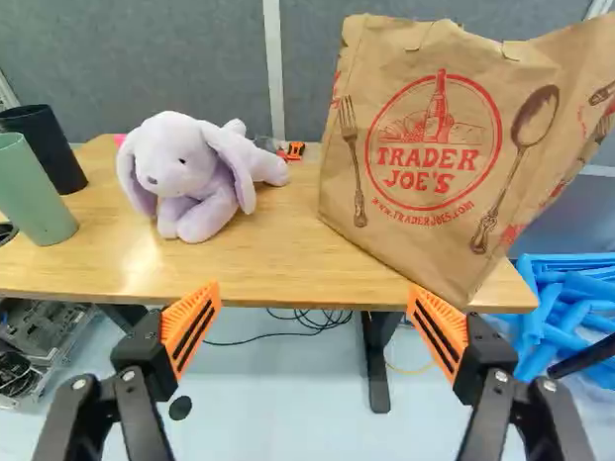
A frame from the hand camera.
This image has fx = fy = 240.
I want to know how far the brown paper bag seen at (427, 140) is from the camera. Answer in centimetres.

33.6 cm

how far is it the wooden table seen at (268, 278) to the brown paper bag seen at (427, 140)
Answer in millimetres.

310 mm

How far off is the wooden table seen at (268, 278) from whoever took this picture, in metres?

0.366 m

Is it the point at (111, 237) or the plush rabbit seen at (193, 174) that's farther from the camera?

the point at (111, 237)

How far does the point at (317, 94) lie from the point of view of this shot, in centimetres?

73.8 cm

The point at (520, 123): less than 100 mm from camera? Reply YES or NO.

NO

